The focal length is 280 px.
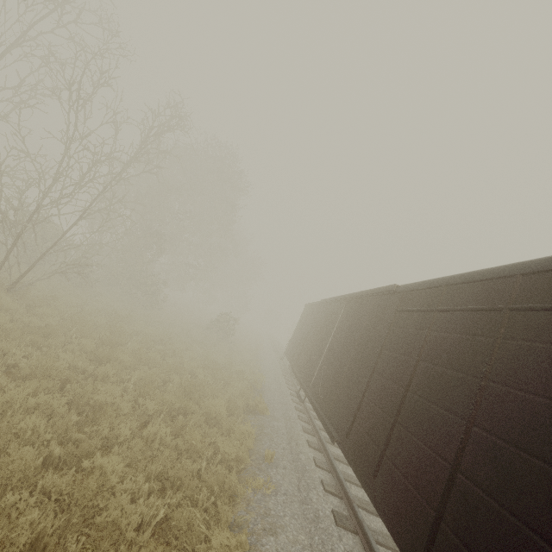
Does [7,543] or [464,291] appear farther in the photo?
[464,291]

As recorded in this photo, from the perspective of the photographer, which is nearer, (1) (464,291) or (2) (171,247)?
(1) (464,291)

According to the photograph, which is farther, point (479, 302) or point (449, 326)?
point (449, 326)

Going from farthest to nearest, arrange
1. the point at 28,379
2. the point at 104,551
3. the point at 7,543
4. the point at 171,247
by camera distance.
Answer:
the point at 171,247 > the point at 28,379 > the point at 104,551 > the point at 7,543

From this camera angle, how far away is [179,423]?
628cm

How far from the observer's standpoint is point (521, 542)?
7.16ft

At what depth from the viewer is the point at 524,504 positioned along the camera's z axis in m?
2.27

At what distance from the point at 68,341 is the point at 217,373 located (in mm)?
5507

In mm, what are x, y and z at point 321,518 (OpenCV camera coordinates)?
(839, 4498, 5113)

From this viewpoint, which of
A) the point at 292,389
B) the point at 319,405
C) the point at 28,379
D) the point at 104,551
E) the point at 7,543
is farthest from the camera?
the point at 292,389

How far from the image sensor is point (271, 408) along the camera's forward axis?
10.5m

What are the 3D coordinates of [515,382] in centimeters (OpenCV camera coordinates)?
(243, 108, 280)

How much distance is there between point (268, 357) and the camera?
2322 cm

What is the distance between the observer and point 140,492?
4363 mm

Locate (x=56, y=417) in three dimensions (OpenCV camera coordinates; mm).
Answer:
(-4113, 2643, 5172)

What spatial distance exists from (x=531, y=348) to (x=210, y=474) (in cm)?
568

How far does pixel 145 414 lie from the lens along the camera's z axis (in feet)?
21.8

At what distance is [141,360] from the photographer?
959 cm

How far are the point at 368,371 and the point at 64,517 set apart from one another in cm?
533

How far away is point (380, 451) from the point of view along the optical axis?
4.33 metres

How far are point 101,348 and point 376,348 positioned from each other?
796 centimetres
